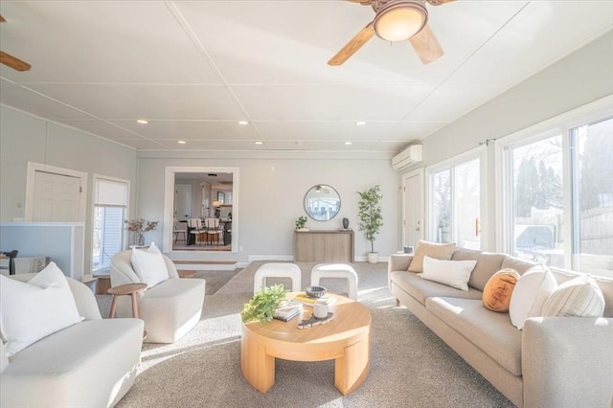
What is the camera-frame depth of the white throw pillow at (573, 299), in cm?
164.1
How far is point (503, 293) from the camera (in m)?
2.258
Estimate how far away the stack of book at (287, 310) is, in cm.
225.8
